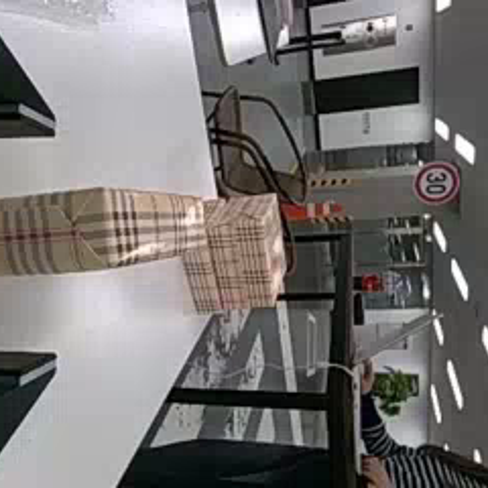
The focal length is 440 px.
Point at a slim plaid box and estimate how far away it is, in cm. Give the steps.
Location: (76, 230)
Edges: (44, 195), (51, 272)
Span in the image = sqrt((51 - 44)**2 + (272 - 195)**2) = 77 px
Real span ~ 3.0 cm
Depth = focal length * real span / span in the image = 440 * 3.0 / 77 = 17.1 cm
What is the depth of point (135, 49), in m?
0.410
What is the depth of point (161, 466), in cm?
131.9
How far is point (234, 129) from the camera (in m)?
2.114
